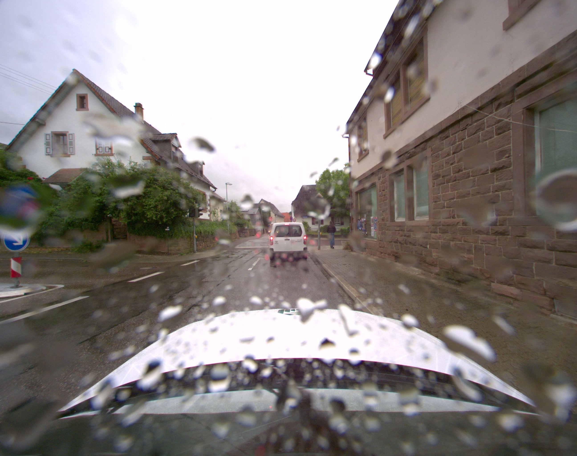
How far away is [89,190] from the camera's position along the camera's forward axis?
10.9 meters

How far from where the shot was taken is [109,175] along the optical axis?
11.7 m

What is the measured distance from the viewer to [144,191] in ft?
37.3

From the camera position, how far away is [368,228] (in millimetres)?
10265

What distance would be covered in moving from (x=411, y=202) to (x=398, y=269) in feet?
6.70

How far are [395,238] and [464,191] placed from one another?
2.87m

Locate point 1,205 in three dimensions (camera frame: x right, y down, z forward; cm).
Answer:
(-1615, -116, 1196)

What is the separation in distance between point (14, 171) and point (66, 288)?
45.2 ft

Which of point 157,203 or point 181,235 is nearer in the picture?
point 157,203

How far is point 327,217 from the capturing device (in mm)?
38677

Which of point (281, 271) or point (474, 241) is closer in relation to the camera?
point (474, 241)

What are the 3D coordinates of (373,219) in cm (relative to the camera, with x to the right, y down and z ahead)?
(355, -32, 952)

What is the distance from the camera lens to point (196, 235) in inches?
562

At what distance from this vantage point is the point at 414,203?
6.47m

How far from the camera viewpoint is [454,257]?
4666 millimetres

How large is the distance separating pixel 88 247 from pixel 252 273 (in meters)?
10.9

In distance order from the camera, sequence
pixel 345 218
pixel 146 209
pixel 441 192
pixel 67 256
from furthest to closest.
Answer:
pixel 345 218 → pixel 146 209 → pixel 67 256 → pixel 441 192

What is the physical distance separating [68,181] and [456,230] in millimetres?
19507

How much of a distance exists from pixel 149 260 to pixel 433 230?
1227 cm

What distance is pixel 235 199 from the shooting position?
152 ft

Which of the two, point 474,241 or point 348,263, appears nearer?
point 474,241

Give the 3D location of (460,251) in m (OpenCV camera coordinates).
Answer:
(3.49, 0.52, 4.49)

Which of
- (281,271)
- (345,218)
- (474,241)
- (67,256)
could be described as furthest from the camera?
(345,218)
